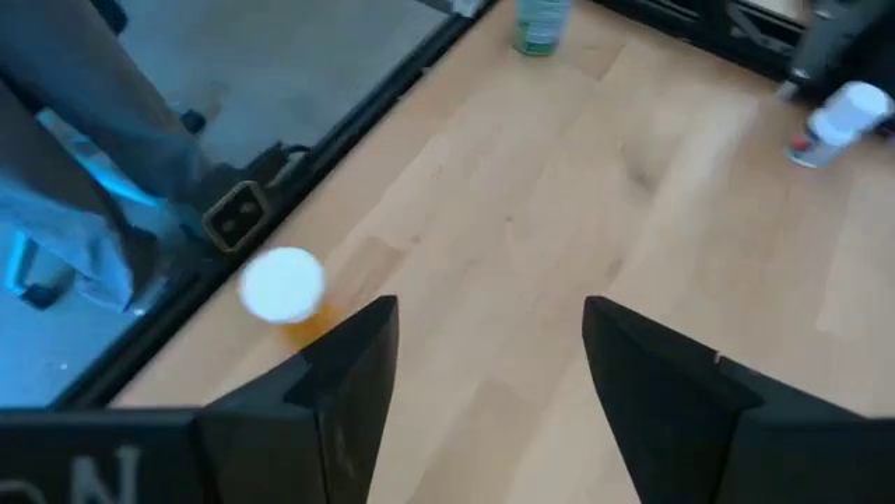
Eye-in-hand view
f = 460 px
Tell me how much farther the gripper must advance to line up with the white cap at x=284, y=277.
138 mm
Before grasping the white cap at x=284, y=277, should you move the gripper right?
no
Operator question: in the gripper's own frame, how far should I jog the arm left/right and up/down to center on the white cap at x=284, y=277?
101 mm to the left, then 48 mm down
